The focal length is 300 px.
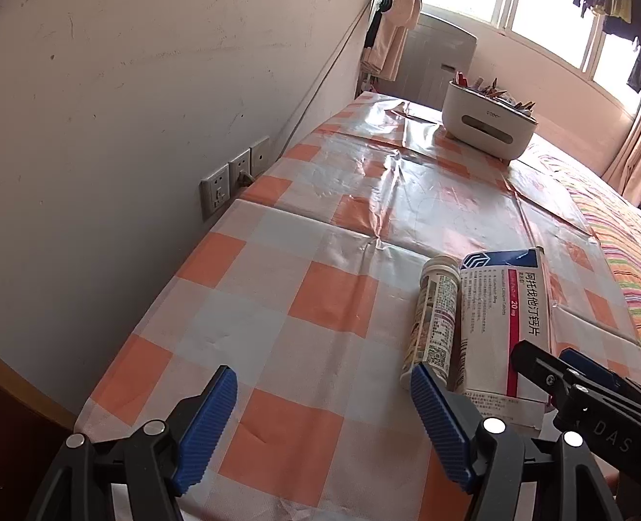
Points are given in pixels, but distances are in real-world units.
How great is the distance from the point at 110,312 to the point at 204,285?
284 millimetres

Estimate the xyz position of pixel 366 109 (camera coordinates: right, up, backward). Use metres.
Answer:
(0.098, 0.331, -0.587)

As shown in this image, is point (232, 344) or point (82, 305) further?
point (82, 305)

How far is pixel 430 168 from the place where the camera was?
16.06 inches

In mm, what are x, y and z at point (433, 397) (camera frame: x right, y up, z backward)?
(39, -46, -89)

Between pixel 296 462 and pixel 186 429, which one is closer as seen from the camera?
pixel 186 429

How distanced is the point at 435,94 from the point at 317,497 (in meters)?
2.01

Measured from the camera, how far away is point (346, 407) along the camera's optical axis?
15.7 centimetres

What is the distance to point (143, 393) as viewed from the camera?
0.14 m

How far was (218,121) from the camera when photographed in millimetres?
482

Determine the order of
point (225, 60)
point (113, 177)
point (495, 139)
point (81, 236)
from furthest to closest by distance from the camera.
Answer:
1. point (495, 139)
2. point (225, 60)
3. point (113, 177)
4. point (81, 236)

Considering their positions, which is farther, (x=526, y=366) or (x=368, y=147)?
(x=368, y=147)

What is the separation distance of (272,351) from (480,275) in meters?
0.16

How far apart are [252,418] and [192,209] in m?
0.45

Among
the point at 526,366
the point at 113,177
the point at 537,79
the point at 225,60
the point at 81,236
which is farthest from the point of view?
the point at 537,79

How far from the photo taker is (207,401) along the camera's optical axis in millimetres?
84

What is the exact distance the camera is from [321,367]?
17.4 cm

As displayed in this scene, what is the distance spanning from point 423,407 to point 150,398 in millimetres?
148

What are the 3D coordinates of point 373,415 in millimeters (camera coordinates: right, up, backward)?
(31, -90, -154)

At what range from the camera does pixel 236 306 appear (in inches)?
7.79

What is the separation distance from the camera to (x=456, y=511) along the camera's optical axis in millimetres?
111

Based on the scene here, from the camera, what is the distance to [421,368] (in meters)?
0.10

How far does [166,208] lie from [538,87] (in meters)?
2.65
